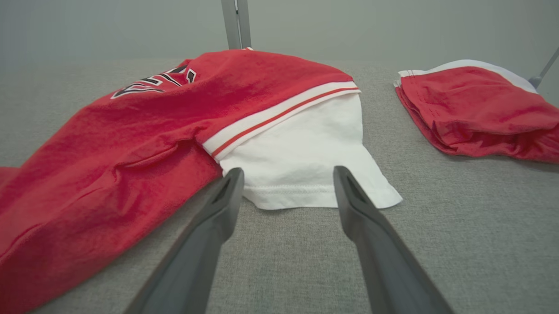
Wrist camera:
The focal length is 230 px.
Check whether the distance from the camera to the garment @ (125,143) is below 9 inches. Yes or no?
Yes.

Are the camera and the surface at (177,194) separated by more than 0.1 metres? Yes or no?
Yes.

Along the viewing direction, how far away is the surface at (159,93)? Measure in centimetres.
17.8 centimetres.

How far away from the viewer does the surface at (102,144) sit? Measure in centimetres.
16.3 centimetres.

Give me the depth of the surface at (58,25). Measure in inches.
27.6 inches.

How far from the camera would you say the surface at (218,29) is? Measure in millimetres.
683 millimetres.

